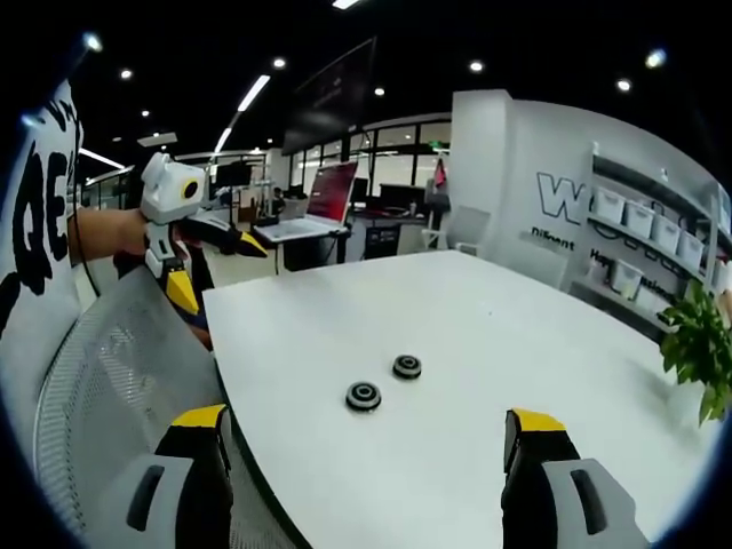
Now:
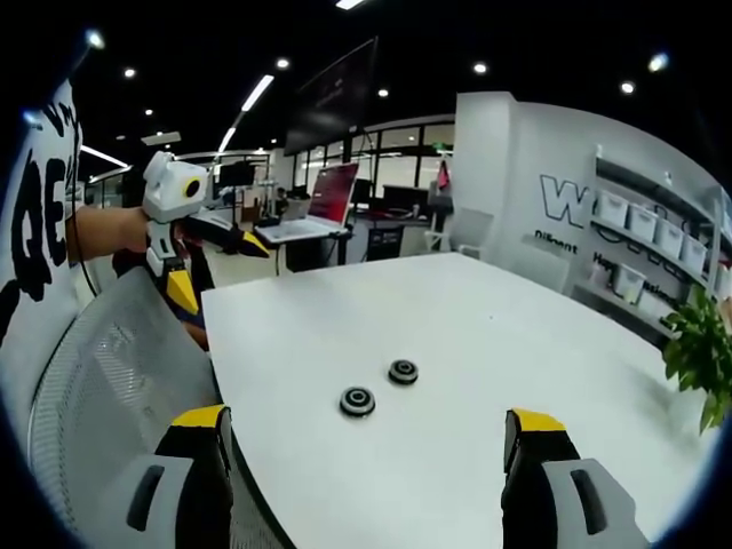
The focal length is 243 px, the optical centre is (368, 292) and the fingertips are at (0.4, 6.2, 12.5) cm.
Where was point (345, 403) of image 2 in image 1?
[352, 397]
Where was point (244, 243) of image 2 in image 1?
[241, 243]
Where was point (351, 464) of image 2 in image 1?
[358, 459]
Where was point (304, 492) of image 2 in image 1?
[313, 488]
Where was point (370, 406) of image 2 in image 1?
[376, 400]
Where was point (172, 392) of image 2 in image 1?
[174, 392]
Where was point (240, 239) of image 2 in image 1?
[238, 239]
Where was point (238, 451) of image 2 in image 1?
[246, 448]
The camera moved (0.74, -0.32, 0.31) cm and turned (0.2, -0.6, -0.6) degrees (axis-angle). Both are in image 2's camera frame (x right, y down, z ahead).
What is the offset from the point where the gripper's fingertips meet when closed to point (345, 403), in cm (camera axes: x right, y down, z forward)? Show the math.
Same point in image 1: (352, 397)
Lens distortion: small
Corrected for the turn = (352, 397) rotated by (-0.2, 0.6, 0.6) degrees = (353, 398)
Shift in x = 353 - 345 = 8 px, too small to triangulate
Depth: about 26.9 cm
Right of the camera: about -2.7 cm
Down from the camera: about 13.3 cm
From the fingertips = (right, down, depth) - fingertips = (-2.7, 13.3, 26.9) - (0.4, 6.2, 12.5) = (-3.1, 7.1, 14.4) cm
If I closed now, would that point be between the fingertips? no
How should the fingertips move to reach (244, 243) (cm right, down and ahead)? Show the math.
Same point in image 1: (241, 243)
Lens distortion: too large to triangulate
Depth: about 28.1 cm
Right of the camera: about -16.1 cm
Down from the camera: about -6.4 cm
From the fingertips = (right, down, depth) - fingertips = (-16.1, -6.4, 28.1) - (0.4, 6.2, 12.5) = (-16.5, -12.6, 15.6) cm
If I closed now, would that point be between the fingertips? no
